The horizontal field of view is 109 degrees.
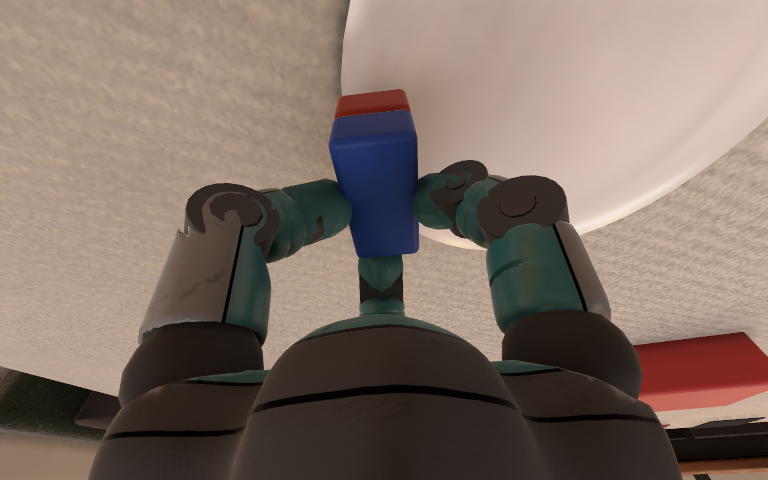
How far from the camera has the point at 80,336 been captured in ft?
1.302

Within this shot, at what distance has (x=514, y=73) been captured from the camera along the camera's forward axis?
0.165 metres

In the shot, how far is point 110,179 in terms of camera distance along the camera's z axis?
0.209 m

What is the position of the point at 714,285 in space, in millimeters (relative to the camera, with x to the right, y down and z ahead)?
(416, 57, 350)

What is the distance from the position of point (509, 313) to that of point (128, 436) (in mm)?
71

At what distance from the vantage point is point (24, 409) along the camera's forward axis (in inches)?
46.41

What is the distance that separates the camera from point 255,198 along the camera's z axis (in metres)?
0.082

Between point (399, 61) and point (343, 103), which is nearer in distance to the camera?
point (343, 103)

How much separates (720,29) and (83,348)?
0.756m

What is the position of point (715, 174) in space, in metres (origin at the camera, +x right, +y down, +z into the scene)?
(0.267, -0.053, 0.224)

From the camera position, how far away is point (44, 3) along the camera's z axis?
0.136m

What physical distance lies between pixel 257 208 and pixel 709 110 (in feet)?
0.917

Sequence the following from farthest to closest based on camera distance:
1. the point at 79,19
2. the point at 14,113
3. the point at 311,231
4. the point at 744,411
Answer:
the point at 744,411, the point at 14,113, the point at 79,19, the point at 311,231

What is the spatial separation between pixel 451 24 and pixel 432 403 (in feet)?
0.583

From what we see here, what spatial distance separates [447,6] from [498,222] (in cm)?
12.8

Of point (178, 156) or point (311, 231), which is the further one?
point (178, 156)

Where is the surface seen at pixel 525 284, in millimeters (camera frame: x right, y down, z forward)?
(32, 10, 62)

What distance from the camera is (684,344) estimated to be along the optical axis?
1.544 feet

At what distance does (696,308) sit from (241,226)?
58.7 centimetres

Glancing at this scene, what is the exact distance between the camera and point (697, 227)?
0.270m

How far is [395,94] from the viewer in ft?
0.371

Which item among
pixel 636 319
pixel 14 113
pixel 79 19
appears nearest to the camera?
pixel 79 19

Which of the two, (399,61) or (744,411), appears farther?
(744,411)
